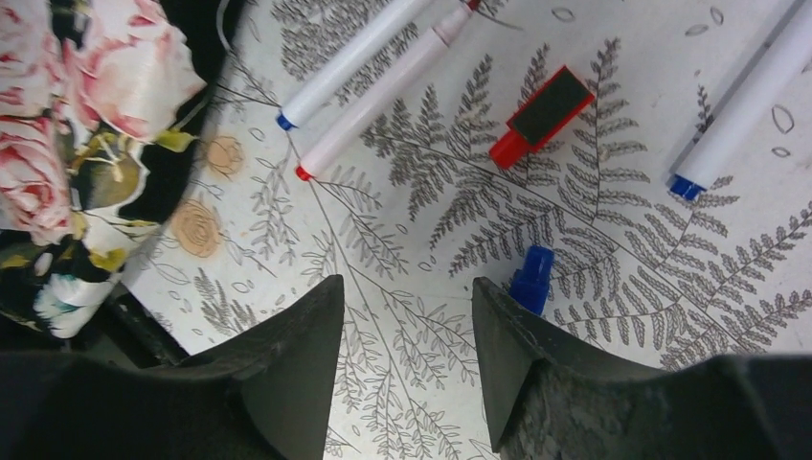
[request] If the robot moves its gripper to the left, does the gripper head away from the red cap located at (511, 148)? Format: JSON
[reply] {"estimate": true}
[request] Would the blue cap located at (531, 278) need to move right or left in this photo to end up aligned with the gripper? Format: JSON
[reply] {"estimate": "left"}
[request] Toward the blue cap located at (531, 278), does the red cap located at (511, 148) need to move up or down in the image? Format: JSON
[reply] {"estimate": "down"}
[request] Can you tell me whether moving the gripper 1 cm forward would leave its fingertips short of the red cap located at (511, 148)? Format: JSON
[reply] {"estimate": true}
